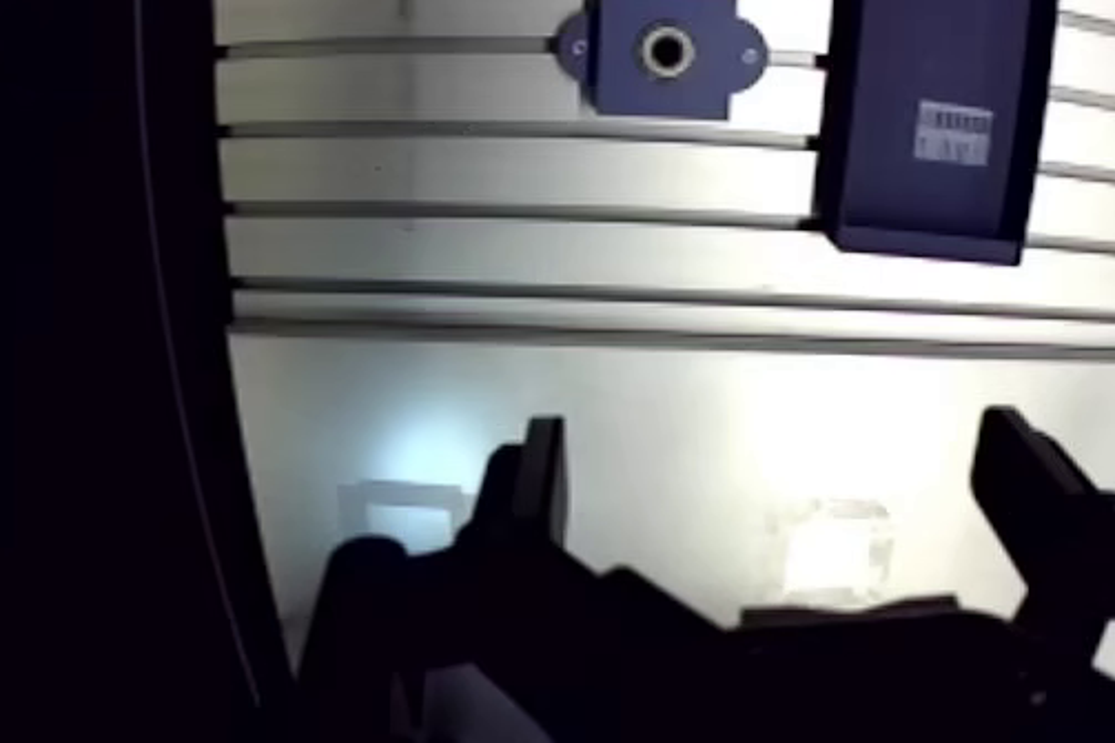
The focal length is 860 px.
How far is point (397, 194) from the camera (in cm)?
49.6
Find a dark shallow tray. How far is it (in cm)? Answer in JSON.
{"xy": [923, 242], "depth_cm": 48.5}
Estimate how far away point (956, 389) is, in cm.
54.3
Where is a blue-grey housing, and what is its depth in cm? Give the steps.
Pixel: (617, 52)
Endpoints: (550, 47), (770, 54)
Apparent size = sqrt((770 - 550)^2 + (54 - 47)^2) = 220 px
Physical size ≈ 12.5 cm
Depth = focal length * physical size / apparent size = 860 * 12.5 / 220 = 48.9 cm
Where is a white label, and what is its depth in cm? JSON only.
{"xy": [956, 129], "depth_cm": 48.2}
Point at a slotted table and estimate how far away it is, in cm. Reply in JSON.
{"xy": [575, 176], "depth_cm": 49.6}
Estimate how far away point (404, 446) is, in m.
0.545
